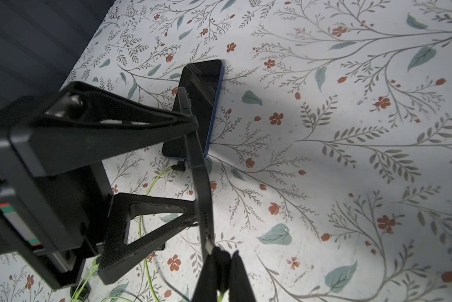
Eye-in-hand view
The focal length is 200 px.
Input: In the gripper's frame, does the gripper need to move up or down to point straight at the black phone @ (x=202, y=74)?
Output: Up
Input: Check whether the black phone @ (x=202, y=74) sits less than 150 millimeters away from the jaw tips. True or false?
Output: False
